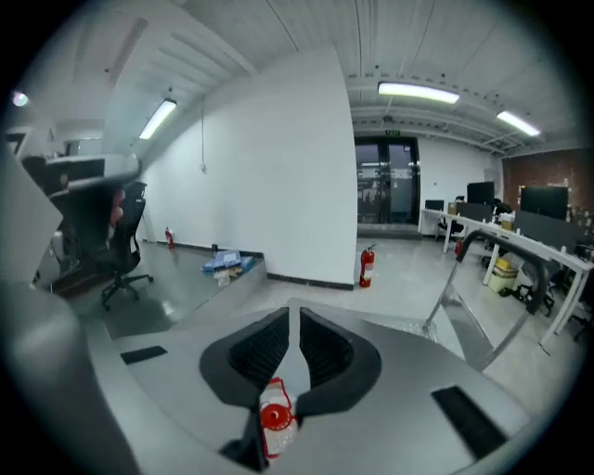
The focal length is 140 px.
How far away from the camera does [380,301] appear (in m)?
1.157

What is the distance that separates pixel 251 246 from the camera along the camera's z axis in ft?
5.453

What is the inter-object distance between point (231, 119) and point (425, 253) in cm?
364.7

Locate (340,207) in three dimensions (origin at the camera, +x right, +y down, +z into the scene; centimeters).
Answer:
(40.6, -29.3, 120.8)

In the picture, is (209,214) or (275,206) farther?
(209,214)

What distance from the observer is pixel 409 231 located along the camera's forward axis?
2924 mm

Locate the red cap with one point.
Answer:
(274, 417)

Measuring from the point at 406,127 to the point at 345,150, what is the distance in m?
2.793

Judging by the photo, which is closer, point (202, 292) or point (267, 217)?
point (202, 292)

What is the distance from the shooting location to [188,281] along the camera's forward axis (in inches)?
46.45

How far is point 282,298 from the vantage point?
4.450 ft

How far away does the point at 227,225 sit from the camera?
1.706m

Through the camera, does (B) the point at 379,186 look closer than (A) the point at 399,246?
No

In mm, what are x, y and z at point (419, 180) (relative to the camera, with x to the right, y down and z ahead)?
(3104, -1481, 2648)

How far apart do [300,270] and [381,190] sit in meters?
3.067

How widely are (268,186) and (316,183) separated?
496 millimetres

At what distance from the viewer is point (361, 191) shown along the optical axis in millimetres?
3250

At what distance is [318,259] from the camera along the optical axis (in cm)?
141.5
